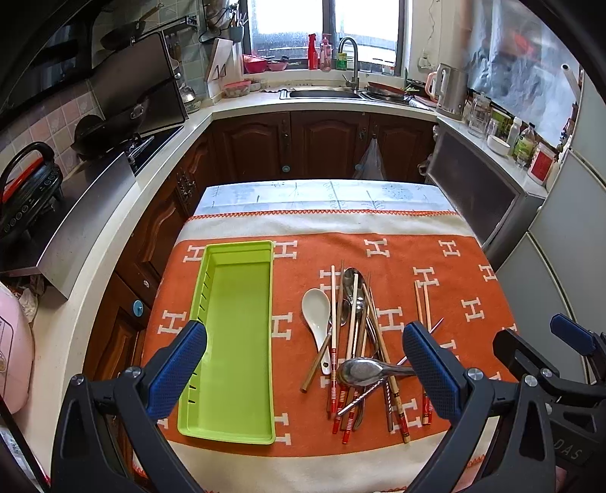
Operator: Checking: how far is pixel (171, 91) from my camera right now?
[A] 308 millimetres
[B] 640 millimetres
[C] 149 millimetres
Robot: B
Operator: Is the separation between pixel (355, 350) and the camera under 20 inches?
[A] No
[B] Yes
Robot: B
